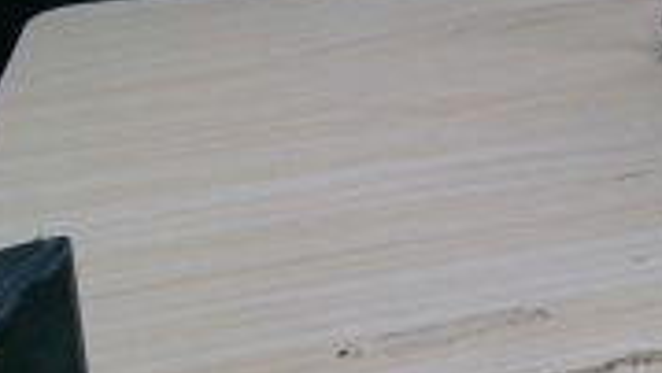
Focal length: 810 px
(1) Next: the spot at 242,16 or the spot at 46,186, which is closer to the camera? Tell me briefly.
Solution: Looks like the spot at 46,186.
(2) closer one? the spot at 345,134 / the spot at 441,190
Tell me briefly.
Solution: Should be the spot at 441,190.
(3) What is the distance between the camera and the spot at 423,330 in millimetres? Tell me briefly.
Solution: 219 mm or so.
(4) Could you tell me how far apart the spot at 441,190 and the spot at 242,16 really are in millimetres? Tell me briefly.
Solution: ~219 mm
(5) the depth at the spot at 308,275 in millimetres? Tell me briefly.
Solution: 248 mm or so.
